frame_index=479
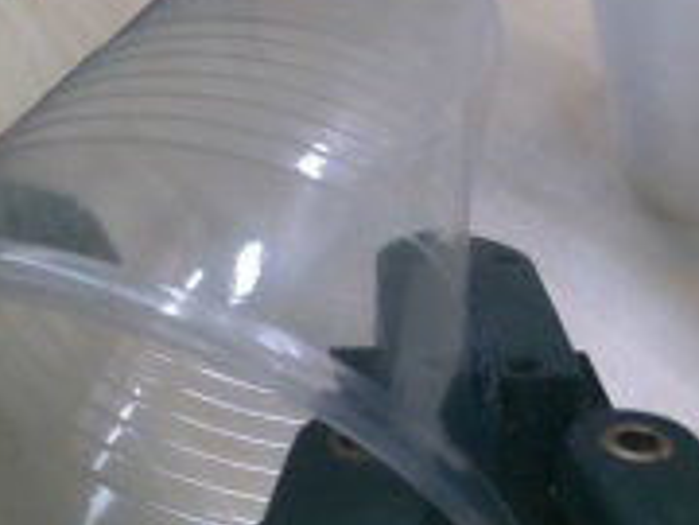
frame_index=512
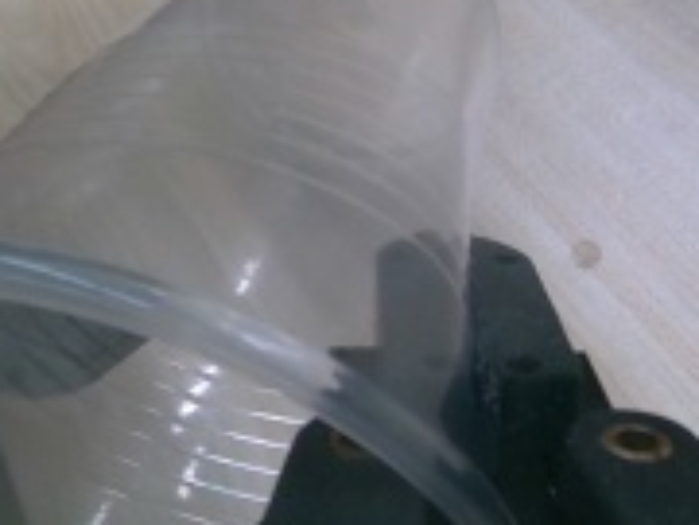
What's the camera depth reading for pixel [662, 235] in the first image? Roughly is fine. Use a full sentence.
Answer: The distance between the lens and pixel [662, 235] in the first image is 225 mm.
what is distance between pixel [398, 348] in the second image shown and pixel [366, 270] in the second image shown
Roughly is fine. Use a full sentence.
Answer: Measured point to point, pixel [398, 348] in the second image shown and pixel [366, 270] in the second image shown are 10 mm apart.
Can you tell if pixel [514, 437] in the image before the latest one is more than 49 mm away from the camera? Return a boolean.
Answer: True
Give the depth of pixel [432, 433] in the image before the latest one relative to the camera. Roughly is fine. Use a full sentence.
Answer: The distance from the camera to pixel [432, 433] in the image before the latest one is 75 mm.
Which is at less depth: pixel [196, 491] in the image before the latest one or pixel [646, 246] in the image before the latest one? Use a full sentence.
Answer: Of pixel [646, 246] in the image before the latest one and pixel [196, 491] in the image before the latest one, the one nearer the lens is pixel [196, 491] in the image before the latest one.
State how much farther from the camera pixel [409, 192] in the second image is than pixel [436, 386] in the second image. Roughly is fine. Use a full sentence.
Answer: Pixel [409, 192] in the second image is farther from the camera than pixel [436, 386] in the second image by 20 mm.
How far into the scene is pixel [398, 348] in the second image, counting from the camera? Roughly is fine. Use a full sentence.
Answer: Relative to the camera, pixel [398, 348] in the second image sits at a depth of 82 mm.
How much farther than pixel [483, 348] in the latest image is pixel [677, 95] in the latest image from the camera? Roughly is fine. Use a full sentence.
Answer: The depth offset of pixel [677, 95] in the latest image relative to pixel [483, 348] in the latest image is 94 mm.
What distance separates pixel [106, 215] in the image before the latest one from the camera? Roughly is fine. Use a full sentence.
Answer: Pixel [106, 215] in the image before the latest one appears at a camera distance of 80 mm.
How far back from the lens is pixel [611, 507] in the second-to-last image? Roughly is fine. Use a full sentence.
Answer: The scene depth at pixel [611, 507] in the second-to-last image is 63 mm.
